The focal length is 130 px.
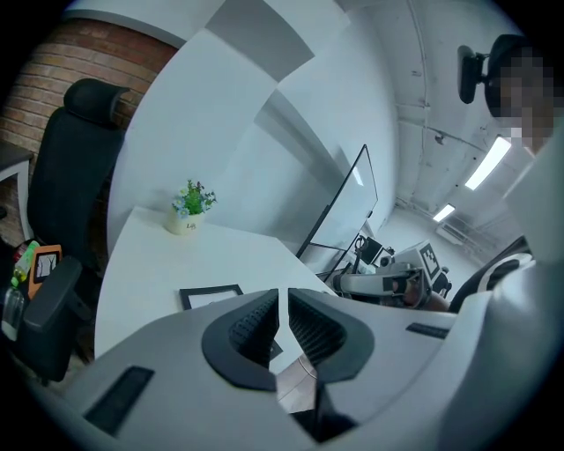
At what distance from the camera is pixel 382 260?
21.7 centimetres

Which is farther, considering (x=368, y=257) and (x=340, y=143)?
(x=368, y=257)

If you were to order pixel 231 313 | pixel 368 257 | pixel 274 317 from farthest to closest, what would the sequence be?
1. pixel 368 257
2. pixel 274 317
3. pixel 231 313

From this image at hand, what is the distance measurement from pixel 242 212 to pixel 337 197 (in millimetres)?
694

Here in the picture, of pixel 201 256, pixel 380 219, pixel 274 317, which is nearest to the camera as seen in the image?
pixel 274 317

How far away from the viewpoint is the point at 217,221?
2.597 ft

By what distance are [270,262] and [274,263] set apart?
1.9 centimetres

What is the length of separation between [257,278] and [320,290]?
324mm

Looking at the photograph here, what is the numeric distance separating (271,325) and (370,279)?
0.467 feet

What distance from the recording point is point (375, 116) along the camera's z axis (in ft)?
3.432

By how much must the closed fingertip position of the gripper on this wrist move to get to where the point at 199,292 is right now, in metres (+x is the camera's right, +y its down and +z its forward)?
(-0.196, 0.099, 0.142)

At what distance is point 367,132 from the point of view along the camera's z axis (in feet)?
3.524

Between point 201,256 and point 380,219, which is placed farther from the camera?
point 380,219

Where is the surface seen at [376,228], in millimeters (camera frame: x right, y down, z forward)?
(2969, 129, 3728)

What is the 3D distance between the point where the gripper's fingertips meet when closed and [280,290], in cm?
37.7

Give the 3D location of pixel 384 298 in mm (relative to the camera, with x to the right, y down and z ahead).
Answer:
(146, 106, 150)

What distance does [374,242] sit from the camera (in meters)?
2.426

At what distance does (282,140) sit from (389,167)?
2351mm

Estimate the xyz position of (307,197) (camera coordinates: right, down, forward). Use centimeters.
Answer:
(23.1, -25.1, 121.8)

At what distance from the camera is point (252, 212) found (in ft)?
3.056

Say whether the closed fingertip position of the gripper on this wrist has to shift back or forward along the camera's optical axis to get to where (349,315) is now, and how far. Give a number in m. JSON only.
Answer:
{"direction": "back", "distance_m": 0.054}

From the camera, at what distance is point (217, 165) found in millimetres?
492

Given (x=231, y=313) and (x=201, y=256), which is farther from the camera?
(x=201, y=256)

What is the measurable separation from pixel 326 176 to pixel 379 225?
376.7 cm

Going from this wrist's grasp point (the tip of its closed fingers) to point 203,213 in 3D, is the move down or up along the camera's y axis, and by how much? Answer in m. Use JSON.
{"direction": "up", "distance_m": 0.095}

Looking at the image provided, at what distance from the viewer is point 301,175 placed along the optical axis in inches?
41.20

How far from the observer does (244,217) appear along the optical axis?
2.974ft
